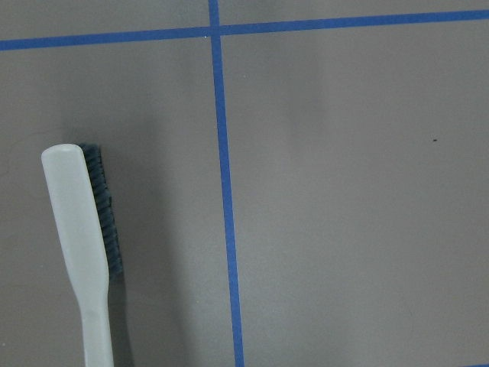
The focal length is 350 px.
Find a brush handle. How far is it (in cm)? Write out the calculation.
Position in the image: (63, 160)
Opposite edges: (65, 260), (105, 251)
Apparent size = √((105 - 65)² + (260 - 251)²) = 41 px
Actual size ≈ 3.6 cm
Depth = focal length · actual size / apparent size = 350 · 3.6 / 41 = 30.7 cm
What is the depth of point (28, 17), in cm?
36.1
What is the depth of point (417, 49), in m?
0.373
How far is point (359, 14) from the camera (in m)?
0.369
